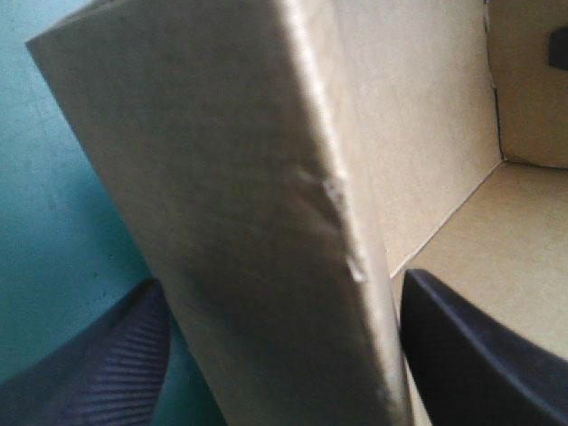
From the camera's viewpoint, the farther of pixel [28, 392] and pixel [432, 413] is pixel [432, 413].
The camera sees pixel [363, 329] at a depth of 10 cm.
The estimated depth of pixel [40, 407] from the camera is 7 cm.
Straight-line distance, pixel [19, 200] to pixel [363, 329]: 23 cm.
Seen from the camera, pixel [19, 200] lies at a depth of 25 cm.
